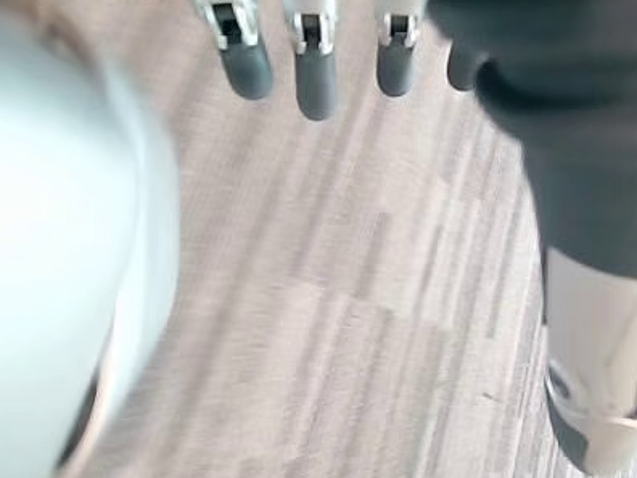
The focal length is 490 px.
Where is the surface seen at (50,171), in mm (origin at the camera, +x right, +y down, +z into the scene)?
(-95, -25, 193)

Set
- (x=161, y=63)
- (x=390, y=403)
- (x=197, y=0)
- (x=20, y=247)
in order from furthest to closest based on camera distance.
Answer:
(x=390, y=403), (x=161, y=63), (x=20, y=247), (x=197, y=0)

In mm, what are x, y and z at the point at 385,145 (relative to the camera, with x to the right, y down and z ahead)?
(109, -154, 779)

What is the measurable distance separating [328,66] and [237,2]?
0.048 meters

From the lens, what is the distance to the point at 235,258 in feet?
2.175

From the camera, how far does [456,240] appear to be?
2.828 feet

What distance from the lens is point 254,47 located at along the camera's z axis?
161 millimetres

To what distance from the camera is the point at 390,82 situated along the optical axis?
0.192m

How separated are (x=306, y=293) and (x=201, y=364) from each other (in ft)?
0.531

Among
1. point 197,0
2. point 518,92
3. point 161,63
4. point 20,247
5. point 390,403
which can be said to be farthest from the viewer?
point 390,403

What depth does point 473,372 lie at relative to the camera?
2.927 feet

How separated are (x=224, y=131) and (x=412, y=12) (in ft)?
1.703

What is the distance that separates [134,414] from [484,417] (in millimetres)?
614

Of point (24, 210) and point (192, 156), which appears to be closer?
point (24, 210)

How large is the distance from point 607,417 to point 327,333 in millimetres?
641

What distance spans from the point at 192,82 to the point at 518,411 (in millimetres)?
845

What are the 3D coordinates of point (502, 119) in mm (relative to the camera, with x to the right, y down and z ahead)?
(24, -16, 60)

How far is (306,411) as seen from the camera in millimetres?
728

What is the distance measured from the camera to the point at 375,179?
30.38 inches

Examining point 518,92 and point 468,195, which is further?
point 468,195

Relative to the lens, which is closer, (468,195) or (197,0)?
(197,0)

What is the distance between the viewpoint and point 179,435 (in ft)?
2.104

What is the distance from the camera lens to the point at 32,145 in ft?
0.612
